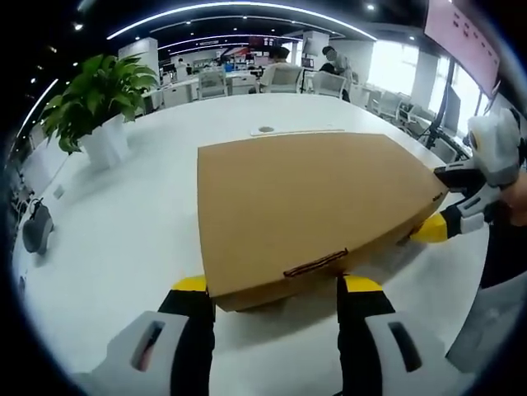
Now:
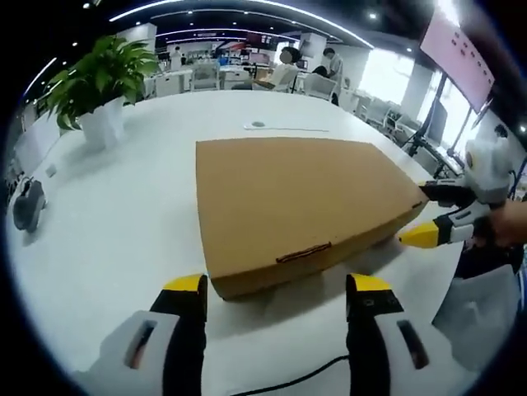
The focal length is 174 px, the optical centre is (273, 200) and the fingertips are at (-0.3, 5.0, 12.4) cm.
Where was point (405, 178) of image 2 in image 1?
[424, 170]
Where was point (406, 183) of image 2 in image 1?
[425, 175]
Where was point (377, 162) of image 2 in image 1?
[392, 155]
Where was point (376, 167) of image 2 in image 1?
[392, 160]
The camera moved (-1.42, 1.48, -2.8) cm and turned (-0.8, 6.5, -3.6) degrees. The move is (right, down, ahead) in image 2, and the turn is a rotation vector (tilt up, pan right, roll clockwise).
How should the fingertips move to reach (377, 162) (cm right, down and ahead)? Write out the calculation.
In image 1: (392, 155)
Lens distortion: too large to triangulate
Depth: about 22.0 cm
Right of the camera: about 15.3 cm
Down from the camera: about -5.5 cm
Offset = (right, down, depth) - fingertips = (15.3, -5.5, 22.0) - (-0.3, 5.0, 12.4) = (15.6, -10.5, 9.6) cm
Would the fingertips close on that exact spot? no
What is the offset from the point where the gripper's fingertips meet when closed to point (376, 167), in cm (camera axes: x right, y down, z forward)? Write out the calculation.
In image 1: (392, 160)
Lens distortion: too large to triangulate
Depth: about 20.8 cm
Right of the camera: about 14.3 cm
Down from the camera: about -4.5 cm
Offset = (right, down, depth) - fingertips = (14.3, -4.5, 20.8) - (-0.3, 5.0, 12.4) = (14.6, -9.5, 8.4) cm
Would the fingertips close on that exact spot? no
